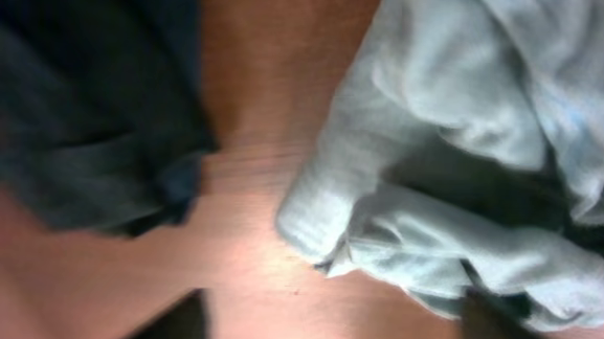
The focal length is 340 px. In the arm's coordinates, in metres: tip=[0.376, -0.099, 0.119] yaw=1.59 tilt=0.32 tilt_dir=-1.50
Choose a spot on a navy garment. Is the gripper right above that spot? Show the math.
Navy garment: pixel (108, 141)
Spot straight below the gripper: (371, 219)
Error right in the picture: about -0.152 m
Error up in the picture: about 0.009 m
Picture right, in the arm's axes = (cos(yaw), sin(yaw)) = (cos(1.59), sin(1.59)) = (-0.019, 1.000)
Picture up, in the arm's axes = (-sin(yaw), cos(yaw)) = (-1.000, -0.019)
Move = error right * picture right + error up * picture up = -0.152 * (-0.019, 1.000) + 0.009 * (-1.000, -0.019) = (-0.006, -0.152) m
Goal = tip + move = (0.376, -0.099) + (-0.006, -0.152) = (0.370, -0.251) m
Distance to move = sqrt((-0.006)^2 + (-0.152)^2) = 0.152 m
Lined up (within 0.02 m)? 0.152 >= 0.02, so no
